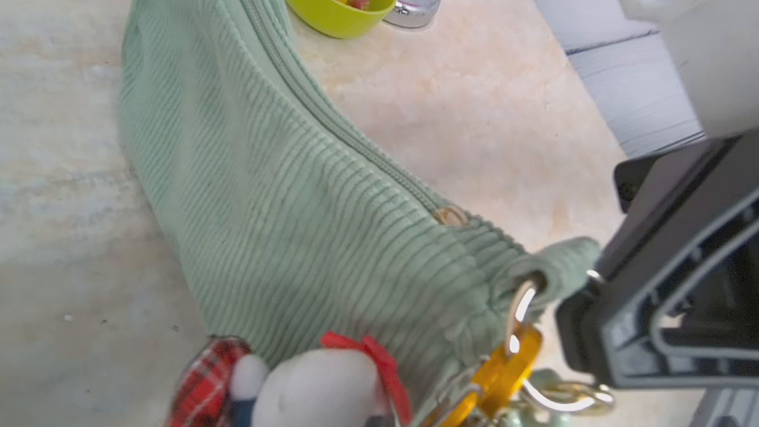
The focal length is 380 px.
Q1. In your own frame, how far and which ways do you need to move to touch the ribbed fabric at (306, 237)? Give it in cm.
A1. left by 3.6, then up by 2.1, then forward by 5.0

